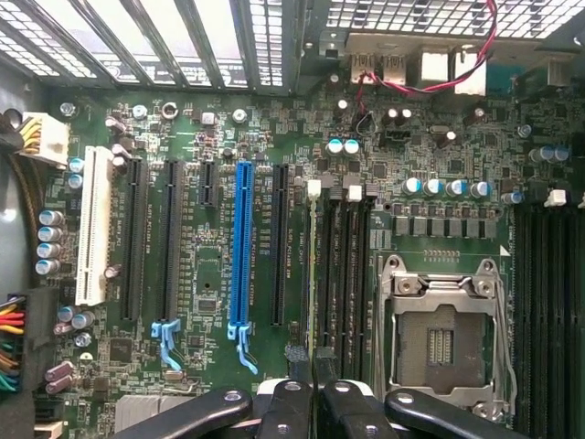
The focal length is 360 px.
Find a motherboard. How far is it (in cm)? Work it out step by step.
Position in the image: (260, 228)
Endpoints: (58, 264), (523, 258)
Apparent span = sqrt((523 - 58)^2 + (264 - 258)^2) = 465 px
Physical span: about 27.0 cm
Distance from the camera = focal length * physical span / apparent span = 360 * 27.0 / 465 = 20.9 cm
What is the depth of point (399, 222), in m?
0.206
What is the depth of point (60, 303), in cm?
20.1
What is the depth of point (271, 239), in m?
0.207
